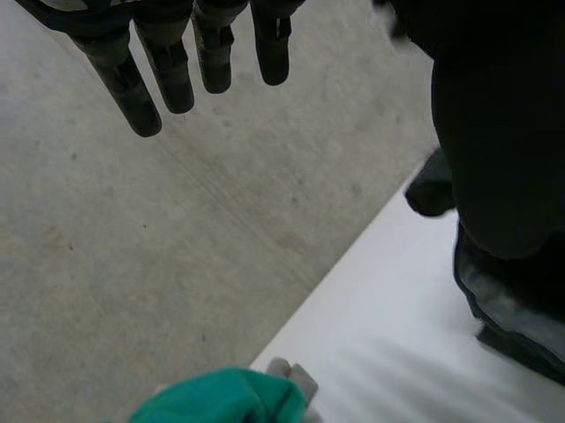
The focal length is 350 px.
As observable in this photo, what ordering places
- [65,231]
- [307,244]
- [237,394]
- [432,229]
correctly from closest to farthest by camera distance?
[237,394] < [432,229] < [65,231] < [307,244]

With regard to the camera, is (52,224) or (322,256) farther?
(322,256)

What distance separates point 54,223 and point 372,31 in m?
0.77

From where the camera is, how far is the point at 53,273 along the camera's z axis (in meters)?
0.57

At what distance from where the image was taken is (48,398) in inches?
21.88

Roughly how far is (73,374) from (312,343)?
40.2cm

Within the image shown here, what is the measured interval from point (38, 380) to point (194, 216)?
0.36m

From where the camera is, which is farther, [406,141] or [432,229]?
[406,141]

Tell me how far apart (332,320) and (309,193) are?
11.04 inches

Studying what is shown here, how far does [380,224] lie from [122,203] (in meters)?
0.48

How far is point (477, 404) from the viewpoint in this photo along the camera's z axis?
246 millimetres

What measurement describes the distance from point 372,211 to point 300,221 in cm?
16.4

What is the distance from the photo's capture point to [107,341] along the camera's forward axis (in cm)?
58.6

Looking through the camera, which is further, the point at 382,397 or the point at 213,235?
the point at 213,235

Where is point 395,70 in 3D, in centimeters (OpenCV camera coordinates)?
(26.1, -33.6, 79.9)

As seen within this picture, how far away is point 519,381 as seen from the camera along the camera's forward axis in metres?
0.24

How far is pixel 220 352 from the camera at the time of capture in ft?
2.08

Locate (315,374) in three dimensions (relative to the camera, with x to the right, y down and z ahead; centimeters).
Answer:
(4.1, 20.3, 43.9)

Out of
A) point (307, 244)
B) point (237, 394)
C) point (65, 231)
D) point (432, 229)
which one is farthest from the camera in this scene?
point (307, 244)

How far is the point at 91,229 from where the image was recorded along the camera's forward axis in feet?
1.96

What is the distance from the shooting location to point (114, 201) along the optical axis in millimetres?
611

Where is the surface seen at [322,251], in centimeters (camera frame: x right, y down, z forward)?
(8.0, 7.6, 70.6)

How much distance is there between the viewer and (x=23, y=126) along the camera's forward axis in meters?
0.58
